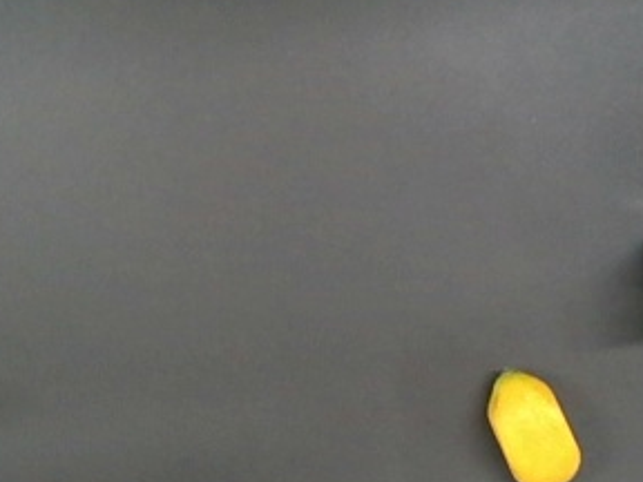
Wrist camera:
Input: Tell me how far into the scene the point at [329, 175] sits, measured from the camera. Answer in a sentence.
Output: I'd say 59.7 cm.
Input: depth of the point at [7, 14]
Tell me briefly.
Output: 60.3 cm from the camera.
Input: Work out how far the point at [632, 152] is from the camera's viewpoint. Tell me briefly.
Output: Roughly 58.5 cm.
